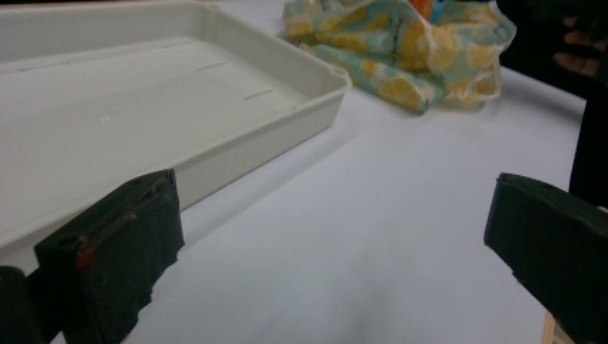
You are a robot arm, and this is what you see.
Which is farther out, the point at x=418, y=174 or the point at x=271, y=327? The point at x=418, y=174 is the more distant one.
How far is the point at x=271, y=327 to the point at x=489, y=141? Around 282 millimetres, point to point.
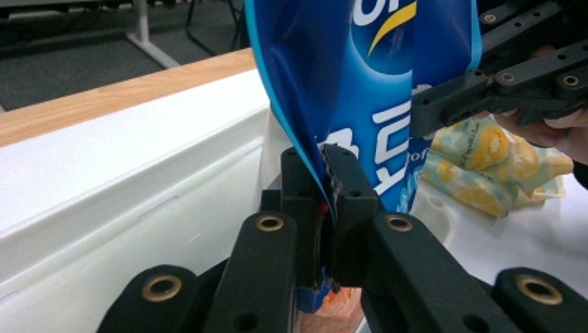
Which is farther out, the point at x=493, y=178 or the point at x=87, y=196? The point at x=493, y=178 is the more distant one.
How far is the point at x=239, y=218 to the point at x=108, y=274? Around 100 millimetres, point to point.
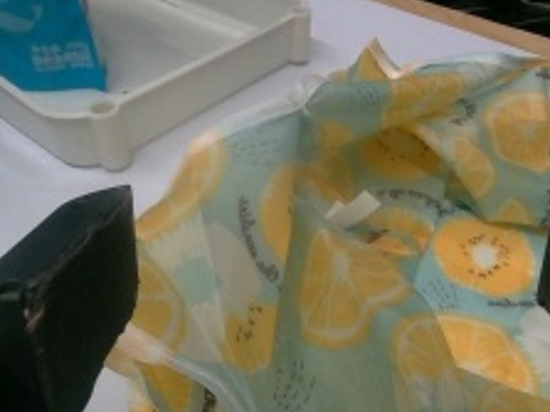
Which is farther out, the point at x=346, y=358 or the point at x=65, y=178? The point at x=65, y=178 is the more distant one.
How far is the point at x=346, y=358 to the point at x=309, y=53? Around 278 millimetres, point to point.
